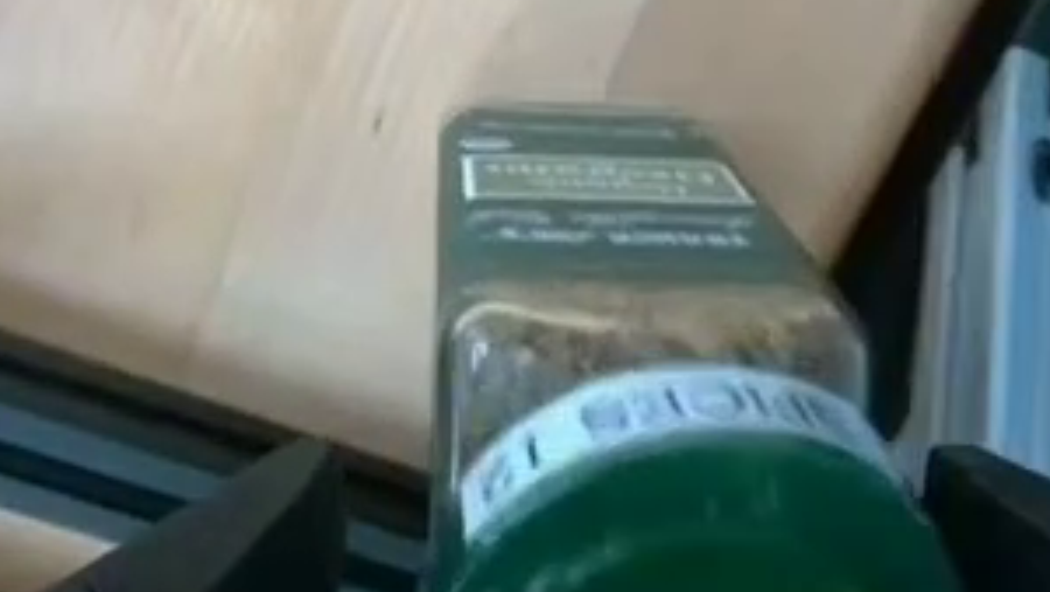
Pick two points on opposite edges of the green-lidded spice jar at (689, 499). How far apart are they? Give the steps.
Real span: about 3.8 cm
Endpoints: (437, 487), (919, 510)
Span in the image = sqrt((919 - 437)^2 + (510 - 487)^2) = 483 px
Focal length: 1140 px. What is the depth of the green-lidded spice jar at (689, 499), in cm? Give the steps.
Distance = focal length * real span / span in the image = 1140 * 3.8 / 483 = 9.0 cm
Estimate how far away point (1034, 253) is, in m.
0.172
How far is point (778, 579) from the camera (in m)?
0.083
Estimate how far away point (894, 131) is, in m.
0.187
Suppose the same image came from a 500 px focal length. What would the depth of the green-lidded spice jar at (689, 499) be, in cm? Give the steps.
Distance = focal length * real span / span in the image = 500 * 3.8 / 483 = 3.9 cm
